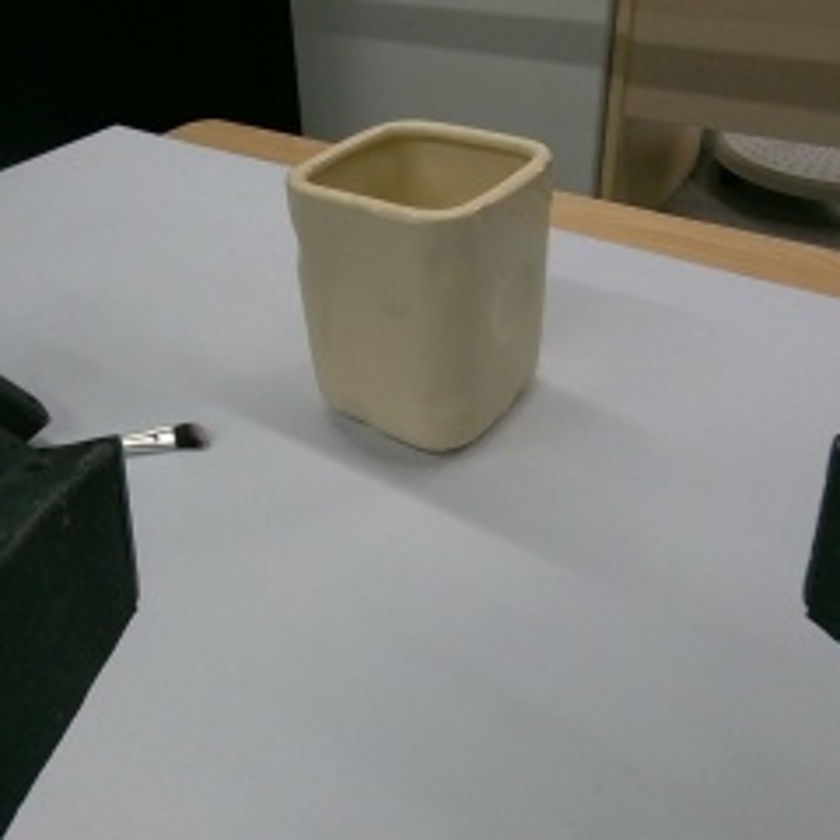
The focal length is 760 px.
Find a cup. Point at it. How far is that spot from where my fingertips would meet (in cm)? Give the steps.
Where the fingertips would meet: at (460, 463), depth ≈ 11.2 cm
Cup: at (432, 176), depth ≈ 32.1 cm
Forward = object depth − fingertip depth = 32.1 − 11.2 = 20.9 cm
Right of the fingertips ≈ 0.5 cm
Down from the fingertips ≈ -10.9 cm
Total distance = √(forward² + right² + down²) = √(20.9² + 0.5² + (-10.9)²) = 23.6 cm
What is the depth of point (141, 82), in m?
1.49
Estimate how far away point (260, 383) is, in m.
0.36
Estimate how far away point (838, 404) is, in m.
0.32
